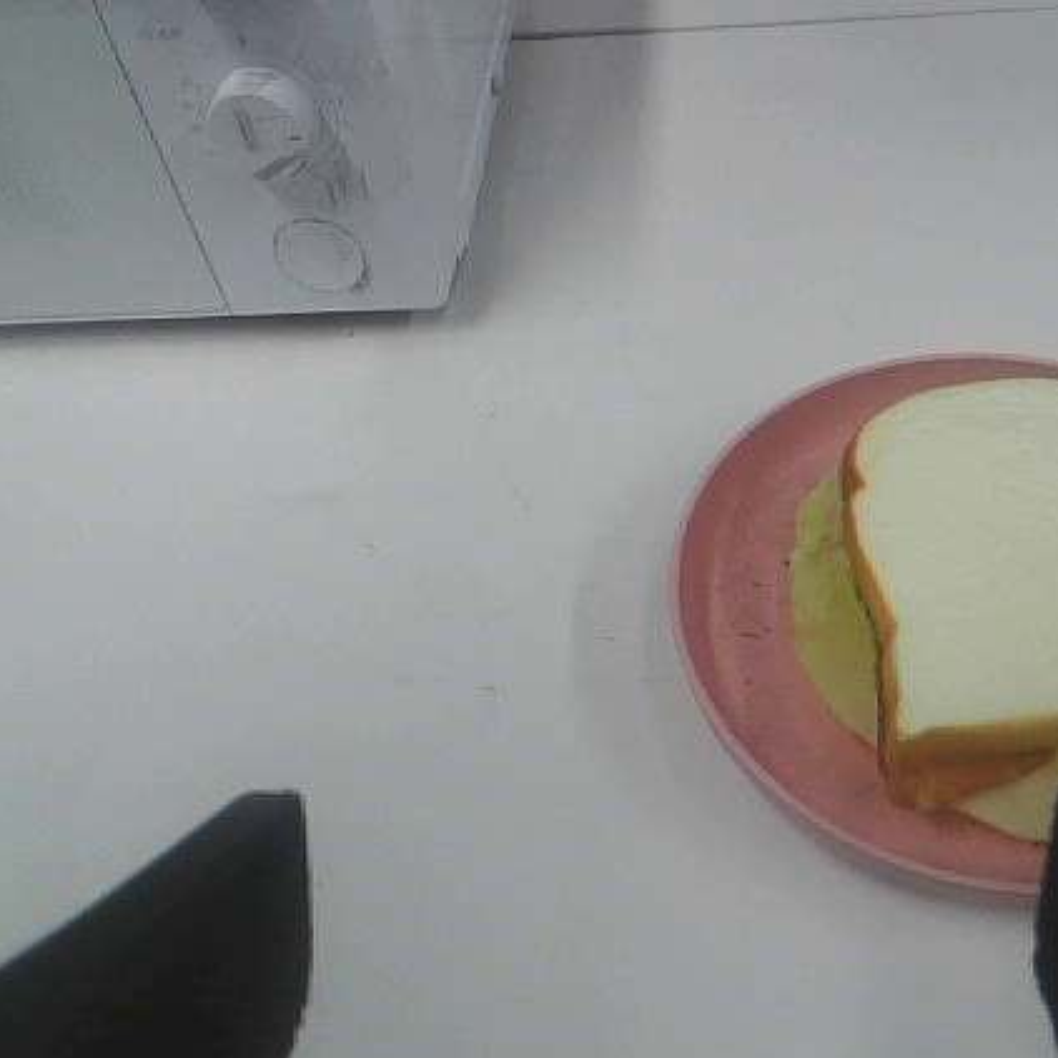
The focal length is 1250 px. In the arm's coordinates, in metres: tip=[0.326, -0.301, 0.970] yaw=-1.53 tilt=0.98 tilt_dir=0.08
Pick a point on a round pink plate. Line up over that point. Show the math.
Round pink plate: at (723, 605)
Spot straight below the gripper: below the image
Error right in the image ≈ 0.010 m
Error up in the image ≈ 0.180 m
Image right, in the arm's axes = (cos(yaw), sin(yaw)) = (cos(-1.53), sin(-1.53)) = (0.041, -0.999)
Image up, in the arm's axes = (-sin(yaw), cos(yaw)) = (0.999, 0.041)
Move = error right · image right + error up · image up = 0.010 · (0.041, -0.999) + 0.180 · (0.999, 0.041) = (0.180, -0.003) m
Target = tip + move = (0.326, -0.301) + (0.180, -0.003) = (0.506, -0.304) m
Distance to move = √(0.180² + (-0.003)²) = 0.180 m
Lined up before the move (within 0.02 m)? 0.180 ≥ 0.02, so no
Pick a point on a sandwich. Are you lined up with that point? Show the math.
Sandwich: at (1046, 582)
Spot straight below the gripper: below the image
Error right in the image ≈ 0.104 m
Error up in the image ≈ 0.158 m
Image right, in the arm's axes = (cos(yaw), sin(yaw)) = (cos(-1.53), sin(-1.53)) = (0.041, -0.999)
Image up, in the arm's axes = (-sin(yaw), cos(yaw)) = (0.999, 0.041)
Move = error right · image right + error up · image up = 0.104 · (0.041, -0.999) + 0.158 · (0.999, 0.041) = (0.162, -0.097) m
Target = tip + move = (0.326, -0.301) + (0.162, -0.097) = (0.488, -0.398) m
Distance to move = √(0.162² + (-0.097)²) = 0.189 m
Lined up (within 0.02 m)? 0.189 ≥ 0.02, so no
